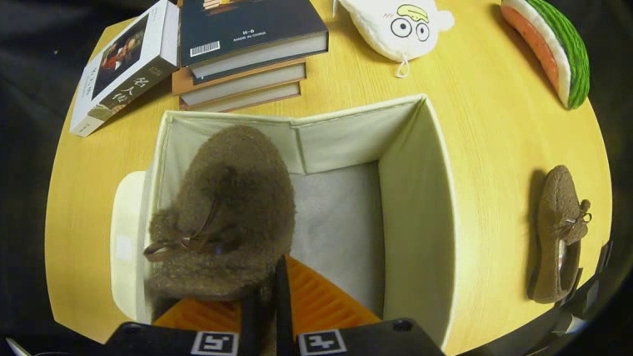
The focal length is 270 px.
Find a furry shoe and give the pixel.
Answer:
(218, 214)

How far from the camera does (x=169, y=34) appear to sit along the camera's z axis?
0.263m

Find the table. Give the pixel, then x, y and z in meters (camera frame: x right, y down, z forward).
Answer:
[494, 91], at (0.307, -0.150, 0.365)

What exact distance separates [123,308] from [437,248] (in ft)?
1.318

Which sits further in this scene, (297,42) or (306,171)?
(306,171)

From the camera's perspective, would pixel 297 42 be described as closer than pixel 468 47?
Yes

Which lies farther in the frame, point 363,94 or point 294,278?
point 363,94

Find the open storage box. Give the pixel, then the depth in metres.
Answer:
(414, 191), 0.208 metres

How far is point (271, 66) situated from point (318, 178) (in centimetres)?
15.7

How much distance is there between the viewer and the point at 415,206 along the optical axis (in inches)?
8.19

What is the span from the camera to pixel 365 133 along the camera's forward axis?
214mm

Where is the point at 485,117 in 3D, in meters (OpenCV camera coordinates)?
(0.267, -0.096, 0.354)

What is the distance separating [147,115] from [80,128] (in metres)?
0.128

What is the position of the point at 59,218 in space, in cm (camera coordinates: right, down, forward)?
(-43.1, 10.0, 31.0)

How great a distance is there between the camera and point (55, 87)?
456 millimetres

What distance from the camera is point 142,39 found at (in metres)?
0.269

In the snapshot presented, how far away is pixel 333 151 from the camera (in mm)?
249

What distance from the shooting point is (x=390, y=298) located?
261mm

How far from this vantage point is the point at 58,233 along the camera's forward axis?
30.4cm

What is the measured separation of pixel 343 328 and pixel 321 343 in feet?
0.033
